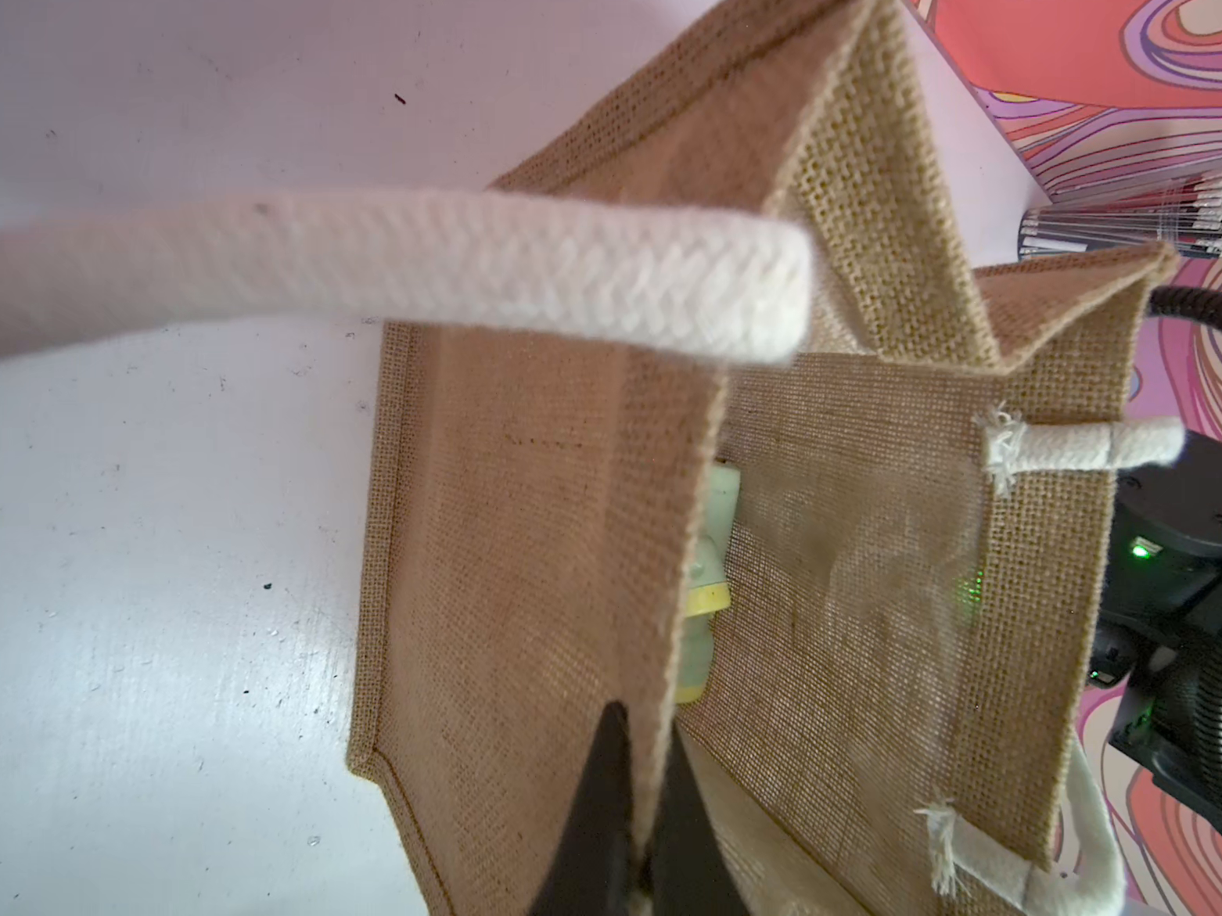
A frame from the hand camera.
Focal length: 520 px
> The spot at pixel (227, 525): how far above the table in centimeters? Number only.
0.0
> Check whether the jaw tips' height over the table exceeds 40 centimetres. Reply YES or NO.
NO.
